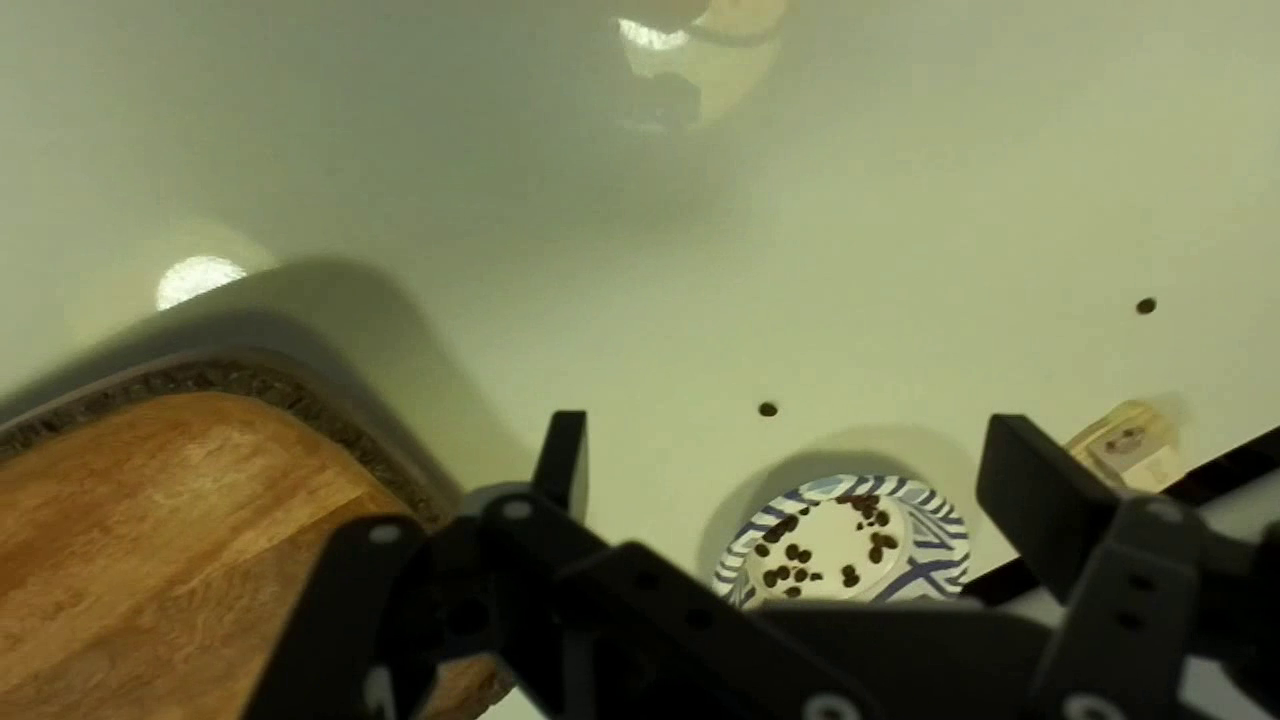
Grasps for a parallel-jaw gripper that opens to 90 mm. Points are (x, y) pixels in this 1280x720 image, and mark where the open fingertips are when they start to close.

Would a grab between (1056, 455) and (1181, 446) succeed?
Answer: Yes

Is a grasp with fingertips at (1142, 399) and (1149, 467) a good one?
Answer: Yes

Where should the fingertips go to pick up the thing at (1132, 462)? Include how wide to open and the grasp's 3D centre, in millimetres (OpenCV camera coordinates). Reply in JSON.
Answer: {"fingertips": [[1075, 445], [1177, 431]], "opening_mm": 63, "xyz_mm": [281, 44, 428]}

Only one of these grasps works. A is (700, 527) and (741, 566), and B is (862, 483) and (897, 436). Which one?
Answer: B

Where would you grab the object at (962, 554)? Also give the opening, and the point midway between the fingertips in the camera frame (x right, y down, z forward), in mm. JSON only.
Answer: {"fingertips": [[861, 522], [943, 433]], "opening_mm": 72, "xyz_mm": [148, 67, 424]}

